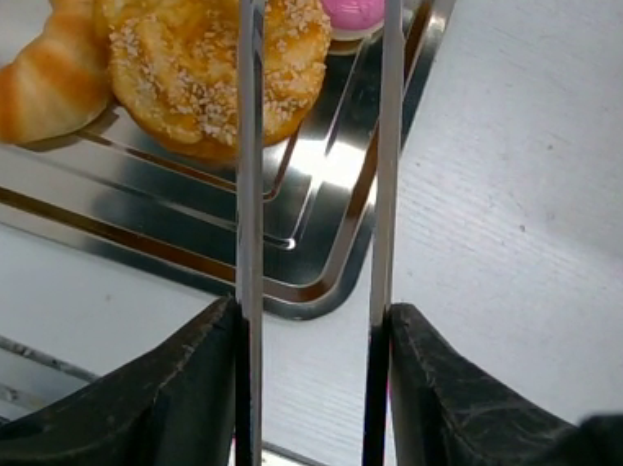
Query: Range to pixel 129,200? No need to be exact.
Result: 399 mm
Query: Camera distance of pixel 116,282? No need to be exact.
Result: 398 mm
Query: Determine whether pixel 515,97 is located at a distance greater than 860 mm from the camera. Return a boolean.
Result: False
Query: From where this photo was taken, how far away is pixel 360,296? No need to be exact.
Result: 406 mm
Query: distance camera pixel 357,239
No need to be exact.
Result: 399 mm
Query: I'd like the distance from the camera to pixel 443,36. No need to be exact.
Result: 410 mm
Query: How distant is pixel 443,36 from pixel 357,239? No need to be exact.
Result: 142 mm
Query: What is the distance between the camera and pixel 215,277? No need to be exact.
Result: 399 mm
